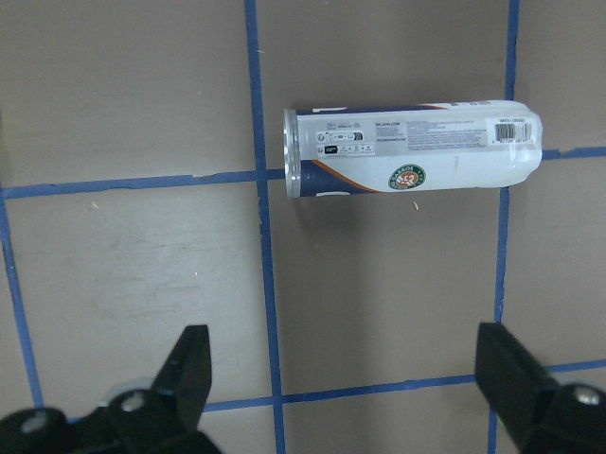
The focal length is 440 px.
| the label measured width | 2.1 cm. |
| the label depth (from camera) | 31.5 cm. |
